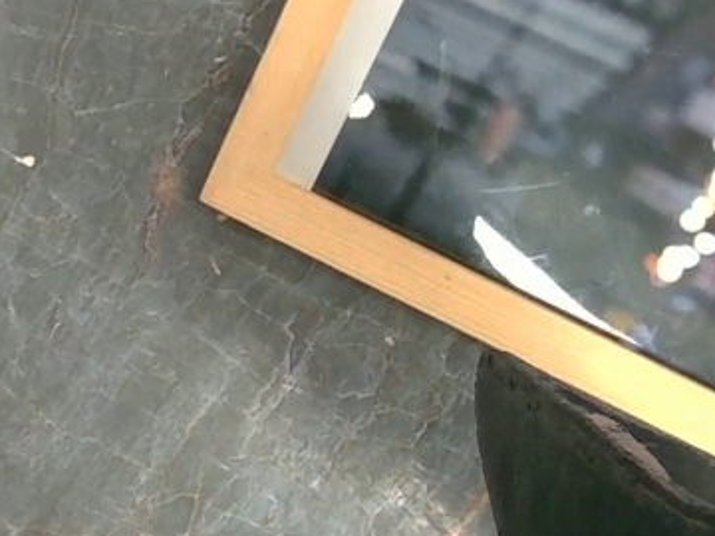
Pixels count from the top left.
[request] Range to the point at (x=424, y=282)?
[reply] About 32.0cm.
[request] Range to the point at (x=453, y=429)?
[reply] About 33.4cm.
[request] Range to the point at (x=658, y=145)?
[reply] About 30.7cm.
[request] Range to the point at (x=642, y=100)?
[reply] About 30.4cm.
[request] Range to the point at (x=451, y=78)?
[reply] About 30.5cm.
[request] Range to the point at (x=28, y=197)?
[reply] About 32.4cm.
